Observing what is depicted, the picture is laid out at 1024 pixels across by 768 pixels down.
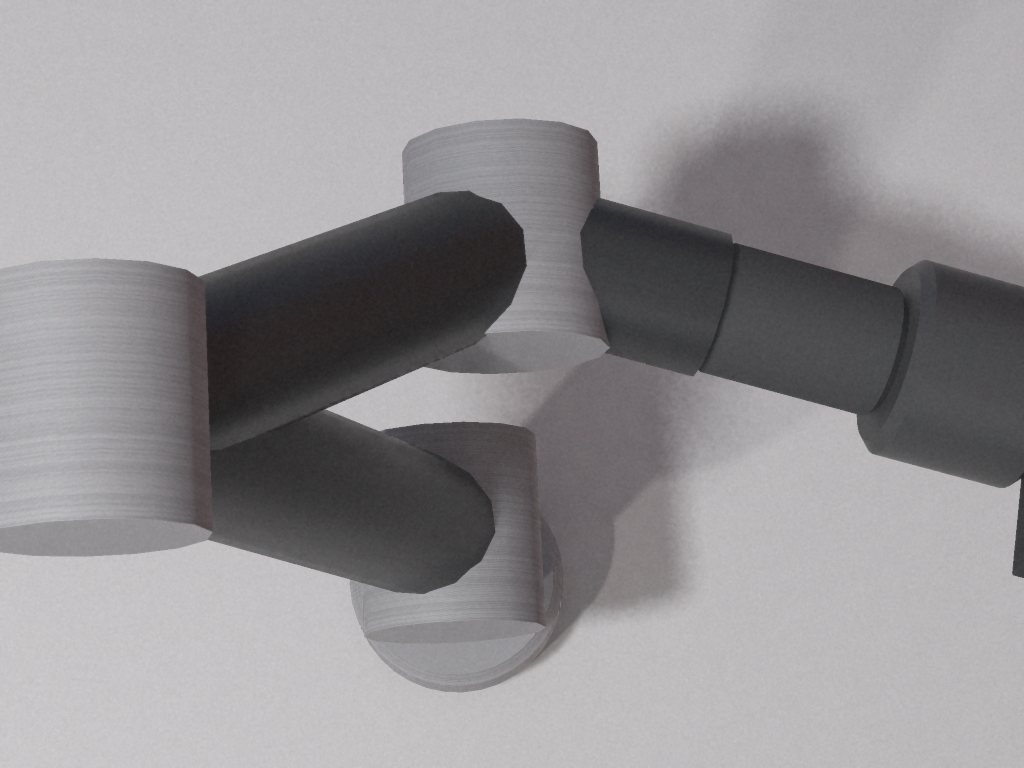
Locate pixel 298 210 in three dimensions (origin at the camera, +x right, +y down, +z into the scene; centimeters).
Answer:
(-8.8, -7.2, 120.6)

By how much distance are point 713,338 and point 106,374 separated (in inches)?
9.70

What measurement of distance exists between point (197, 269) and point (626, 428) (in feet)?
0.618

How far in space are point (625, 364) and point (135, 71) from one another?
0.785ft

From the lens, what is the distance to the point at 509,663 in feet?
3.721

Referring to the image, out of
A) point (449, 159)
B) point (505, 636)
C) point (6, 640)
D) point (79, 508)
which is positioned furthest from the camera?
point (6, 640)

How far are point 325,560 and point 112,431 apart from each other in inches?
6.74

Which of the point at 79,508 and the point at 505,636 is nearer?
the point at 79,508

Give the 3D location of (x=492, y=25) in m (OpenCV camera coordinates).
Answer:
(-0.008, -0.150, 1.222)

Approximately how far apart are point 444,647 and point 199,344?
1.221 ft

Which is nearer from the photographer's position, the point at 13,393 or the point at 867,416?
the point at 13,393

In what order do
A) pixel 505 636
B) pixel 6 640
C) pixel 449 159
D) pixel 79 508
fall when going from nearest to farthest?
pixel 79 508 → pixel 449 159 → pixel 505 636 → pixel 6 640

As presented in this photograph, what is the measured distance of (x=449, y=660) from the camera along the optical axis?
3.717 feet

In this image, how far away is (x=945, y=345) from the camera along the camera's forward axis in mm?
934

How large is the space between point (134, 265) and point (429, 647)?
396 mm

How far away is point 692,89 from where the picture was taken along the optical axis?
121.6 centimetres

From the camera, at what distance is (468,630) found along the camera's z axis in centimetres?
102.3

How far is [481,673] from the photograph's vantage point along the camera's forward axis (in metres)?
1.133

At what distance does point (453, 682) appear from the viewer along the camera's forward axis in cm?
113.4

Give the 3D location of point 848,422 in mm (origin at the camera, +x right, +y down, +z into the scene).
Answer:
(137, 16, 1187)

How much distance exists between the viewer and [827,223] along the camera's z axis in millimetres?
1204

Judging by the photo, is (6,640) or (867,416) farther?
(6,640)

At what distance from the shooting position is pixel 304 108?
1215 millimetres
